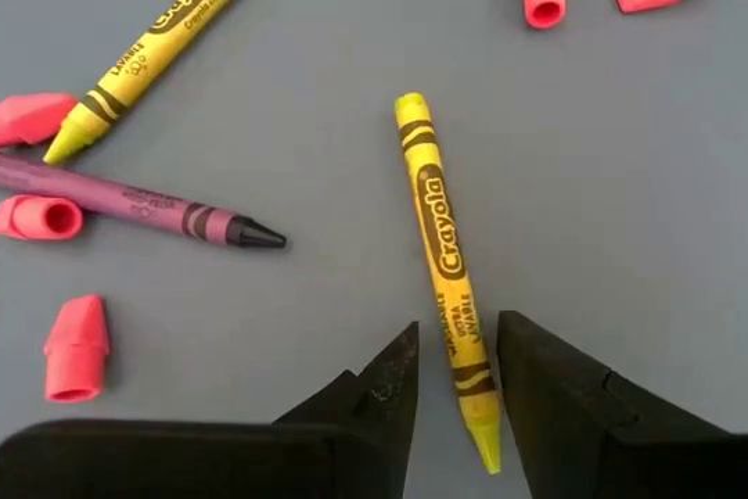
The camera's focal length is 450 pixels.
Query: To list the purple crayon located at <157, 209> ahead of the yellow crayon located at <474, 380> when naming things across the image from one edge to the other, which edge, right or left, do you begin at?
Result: left
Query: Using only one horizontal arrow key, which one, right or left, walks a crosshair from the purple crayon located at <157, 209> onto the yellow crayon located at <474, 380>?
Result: right
